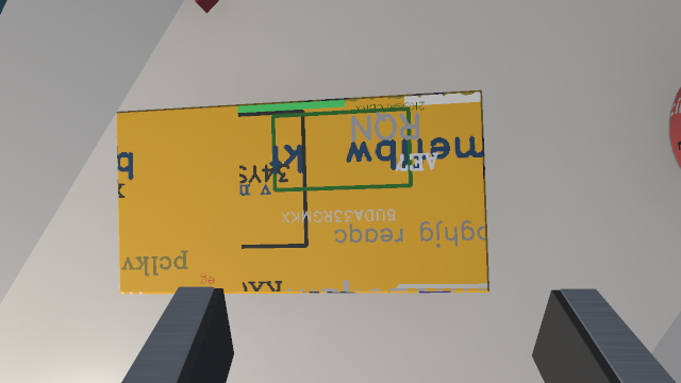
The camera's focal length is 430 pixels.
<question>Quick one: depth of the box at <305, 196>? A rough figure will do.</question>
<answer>141 millimeters</answer>
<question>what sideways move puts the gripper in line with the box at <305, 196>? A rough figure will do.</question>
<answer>left: 23 millimeters</answer>
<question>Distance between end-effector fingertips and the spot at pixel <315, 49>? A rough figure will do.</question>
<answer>148 millimeters</answer>
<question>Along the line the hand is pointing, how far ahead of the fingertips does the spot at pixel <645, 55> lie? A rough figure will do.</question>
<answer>121 millimeters</answer>
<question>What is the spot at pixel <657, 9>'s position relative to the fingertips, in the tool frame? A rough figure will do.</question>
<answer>right: 130 millimeters, up: 61 millimeters, forward: 131 millimeters</answer>
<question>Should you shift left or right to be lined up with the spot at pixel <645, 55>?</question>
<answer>right</answer>
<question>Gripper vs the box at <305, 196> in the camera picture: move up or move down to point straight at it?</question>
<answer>up</answer>
